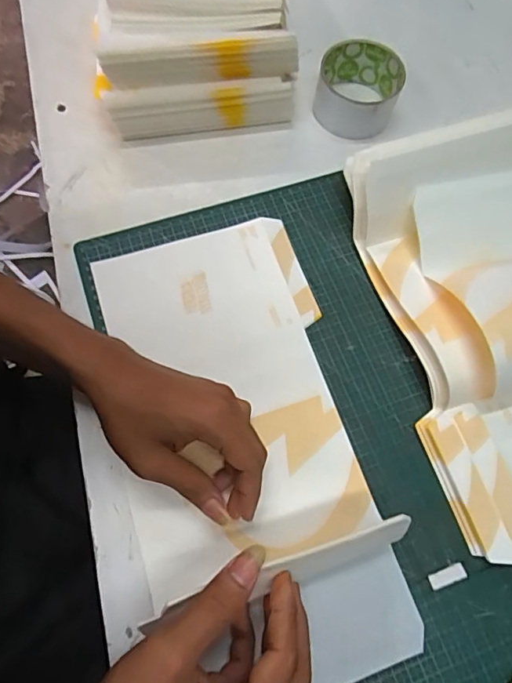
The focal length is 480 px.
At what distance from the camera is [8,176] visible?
1276 millimetres

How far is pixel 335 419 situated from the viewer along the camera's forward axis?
38.1 cm

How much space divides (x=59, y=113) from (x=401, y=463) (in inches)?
18.59

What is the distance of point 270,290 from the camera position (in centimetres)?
41.5

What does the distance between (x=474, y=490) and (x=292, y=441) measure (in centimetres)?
13.8

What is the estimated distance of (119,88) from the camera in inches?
17.43

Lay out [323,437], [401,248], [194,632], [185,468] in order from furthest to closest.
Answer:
[401,248]
[323,437]
[185,468]
[194,632]

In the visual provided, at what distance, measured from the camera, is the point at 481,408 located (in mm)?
376

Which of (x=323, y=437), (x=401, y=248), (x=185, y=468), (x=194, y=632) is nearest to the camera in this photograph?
(x=194, y=632)

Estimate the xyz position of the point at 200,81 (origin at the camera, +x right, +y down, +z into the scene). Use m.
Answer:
(-0.052, -0.241, 0.443)

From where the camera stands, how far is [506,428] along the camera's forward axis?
0.367 meters

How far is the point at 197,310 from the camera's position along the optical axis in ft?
1.359

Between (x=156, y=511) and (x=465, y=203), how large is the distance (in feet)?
1.186

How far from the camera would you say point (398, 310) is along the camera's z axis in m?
0.402

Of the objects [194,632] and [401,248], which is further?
[401,248]

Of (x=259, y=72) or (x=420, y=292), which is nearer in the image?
(x=420, y=292)

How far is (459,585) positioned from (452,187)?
0.315 metres

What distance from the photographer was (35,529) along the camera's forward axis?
404 millimetres

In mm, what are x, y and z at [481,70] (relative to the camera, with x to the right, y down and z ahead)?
(258, -312, 555)

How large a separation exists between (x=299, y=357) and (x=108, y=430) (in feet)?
0.539

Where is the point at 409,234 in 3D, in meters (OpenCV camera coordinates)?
(0.135, -0.094, 0.425)

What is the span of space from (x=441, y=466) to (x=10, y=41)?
5.712 ft

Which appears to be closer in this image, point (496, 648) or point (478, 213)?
point (496, 648)
